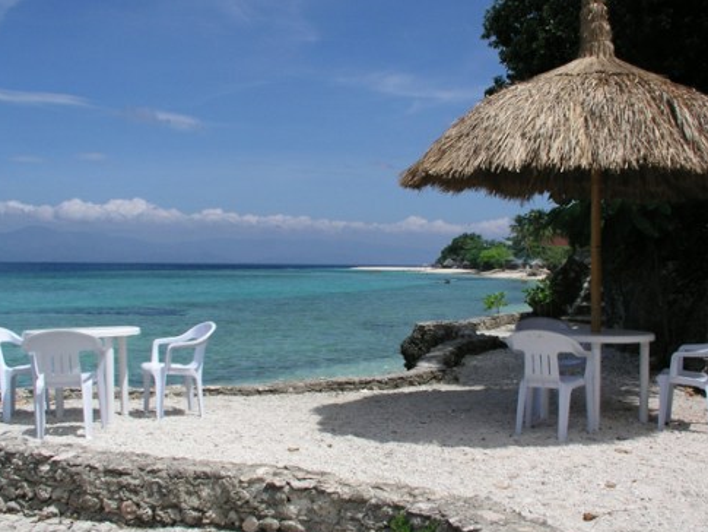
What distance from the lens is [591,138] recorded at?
235 inches

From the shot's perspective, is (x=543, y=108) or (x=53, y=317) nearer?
(x=543, y=108)

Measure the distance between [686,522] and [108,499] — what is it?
3.44 meters

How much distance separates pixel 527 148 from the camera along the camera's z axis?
237 inches

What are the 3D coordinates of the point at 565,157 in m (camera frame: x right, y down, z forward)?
(1.57, -0.81, 5.89)

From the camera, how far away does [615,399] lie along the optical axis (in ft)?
24.9

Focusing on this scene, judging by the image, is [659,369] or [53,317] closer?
[659,369]

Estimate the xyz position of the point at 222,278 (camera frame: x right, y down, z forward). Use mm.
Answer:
(-12610, 1196, 77046)

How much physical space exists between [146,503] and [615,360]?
22.4ft

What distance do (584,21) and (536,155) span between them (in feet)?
6.57

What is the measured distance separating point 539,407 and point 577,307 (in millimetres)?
8331

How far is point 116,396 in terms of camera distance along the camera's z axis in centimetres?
848

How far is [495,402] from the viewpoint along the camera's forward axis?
7507 mm

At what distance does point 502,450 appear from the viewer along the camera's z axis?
5.66 metres

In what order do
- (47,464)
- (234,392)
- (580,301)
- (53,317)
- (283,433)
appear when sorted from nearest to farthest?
(47,464), (283,433), (234,392), (580,301), (53,317)

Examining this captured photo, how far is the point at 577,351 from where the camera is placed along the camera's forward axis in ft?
19.4

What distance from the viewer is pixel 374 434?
20.6 ft

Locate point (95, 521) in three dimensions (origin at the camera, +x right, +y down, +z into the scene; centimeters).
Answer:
(-165, 163, 514)

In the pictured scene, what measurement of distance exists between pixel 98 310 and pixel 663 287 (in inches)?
1034

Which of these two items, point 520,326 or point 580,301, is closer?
point 520,326

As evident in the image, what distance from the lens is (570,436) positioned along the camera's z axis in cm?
610

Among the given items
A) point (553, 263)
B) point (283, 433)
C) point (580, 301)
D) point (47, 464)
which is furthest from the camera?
point (553, 263)

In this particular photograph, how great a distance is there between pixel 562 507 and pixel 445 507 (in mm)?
755
